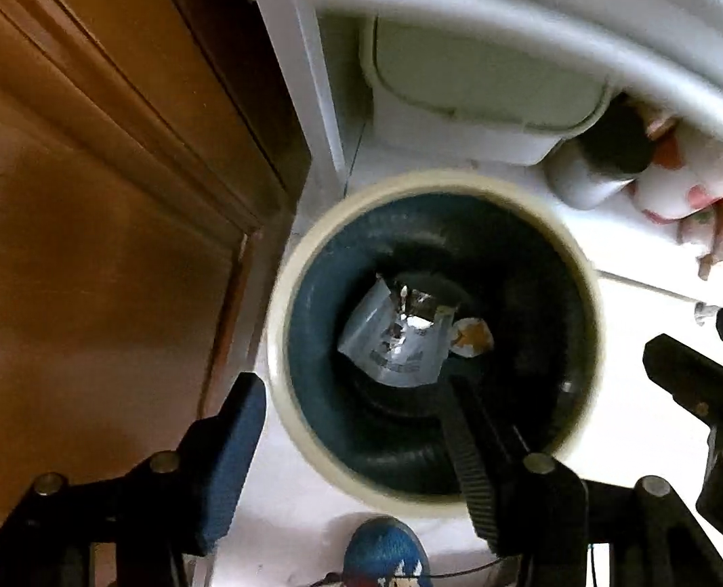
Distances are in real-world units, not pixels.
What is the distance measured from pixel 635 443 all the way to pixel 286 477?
0.503 metres

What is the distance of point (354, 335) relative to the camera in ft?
1.469

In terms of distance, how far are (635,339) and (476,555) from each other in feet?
1.240

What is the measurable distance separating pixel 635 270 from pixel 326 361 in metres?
0.396

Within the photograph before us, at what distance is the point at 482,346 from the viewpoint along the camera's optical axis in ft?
1.468

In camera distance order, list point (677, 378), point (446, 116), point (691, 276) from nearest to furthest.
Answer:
point (677, 378) → point (446, 116) → point (691, 276)

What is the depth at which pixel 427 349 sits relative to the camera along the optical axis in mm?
452

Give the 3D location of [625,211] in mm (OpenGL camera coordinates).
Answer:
(316, 95, -426)

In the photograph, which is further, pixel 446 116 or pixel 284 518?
pixel 284 518

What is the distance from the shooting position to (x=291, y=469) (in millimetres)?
532

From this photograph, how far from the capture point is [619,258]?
0.450 metres

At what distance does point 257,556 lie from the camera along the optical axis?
0.520 m

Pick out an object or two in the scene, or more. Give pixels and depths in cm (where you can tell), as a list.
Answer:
- small orange-and-white cake wrapper (471, 336): 44.8 cm
- silver foil carton (394, 340): 45.1 cm
- pale green lidded box (475, 103)

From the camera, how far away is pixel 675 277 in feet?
1.436

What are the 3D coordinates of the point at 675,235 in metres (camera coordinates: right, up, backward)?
(0.397, 0.070, -0.420)

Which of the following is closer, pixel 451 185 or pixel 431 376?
pixel 451 185

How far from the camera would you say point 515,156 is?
0.334 metres
